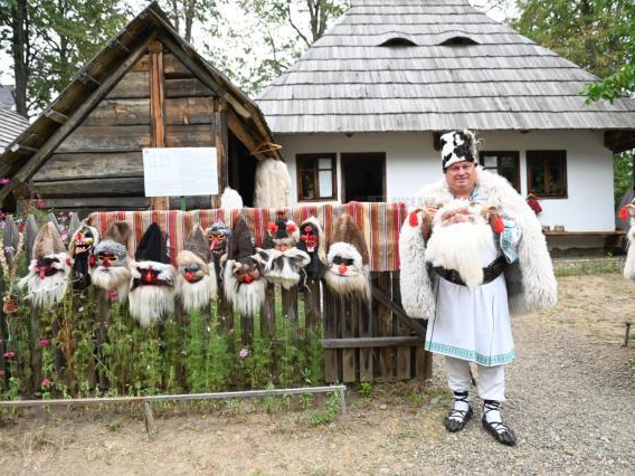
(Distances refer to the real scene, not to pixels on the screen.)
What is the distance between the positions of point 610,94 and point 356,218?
6.36 metres

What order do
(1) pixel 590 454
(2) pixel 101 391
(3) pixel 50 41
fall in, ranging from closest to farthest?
(1) pixel 590 454, (2) pixel 101 391, (3) pixel 50 41

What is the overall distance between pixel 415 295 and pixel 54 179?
14.8ft

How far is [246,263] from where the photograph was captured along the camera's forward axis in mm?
3100

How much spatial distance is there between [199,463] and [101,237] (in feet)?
5.71

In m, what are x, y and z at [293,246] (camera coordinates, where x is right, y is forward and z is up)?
(-0.17, 3.14, -0.06)

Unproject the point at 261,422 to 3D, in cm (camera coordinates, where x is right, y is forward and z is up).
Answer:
(-39, 307, -128)

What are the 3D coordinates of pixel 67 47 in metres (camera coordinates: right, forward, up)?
(-10.38, 18.37, 7.92)

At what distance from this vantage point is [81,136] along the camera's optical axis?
5181mm

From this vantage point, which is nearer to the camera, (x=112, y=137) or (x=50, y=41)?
(x=112, y=137)

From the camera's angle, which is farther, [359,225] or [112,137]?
[112,137]

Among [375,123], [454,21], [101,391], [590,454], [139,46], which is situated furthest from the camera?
[454,21]

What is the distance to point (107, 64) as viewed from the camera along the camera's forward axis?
5084mm

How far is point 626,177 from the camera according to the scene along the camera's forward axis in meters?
17.3

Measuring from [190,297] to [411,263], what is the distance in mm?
1549

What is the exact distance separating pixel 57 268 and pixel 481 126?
891 cm

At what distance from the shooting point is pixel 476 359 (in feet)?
9.04

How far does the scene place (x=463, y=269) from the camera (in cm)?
251

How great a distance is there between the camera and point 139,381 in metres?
3.22

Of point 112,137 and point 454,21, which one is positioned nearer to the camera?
point 112,137

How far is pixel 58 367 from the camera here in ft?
10.7

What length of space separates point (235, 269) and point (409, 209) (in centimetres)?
131

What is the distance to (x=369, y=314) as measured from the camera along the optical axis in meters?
3.42
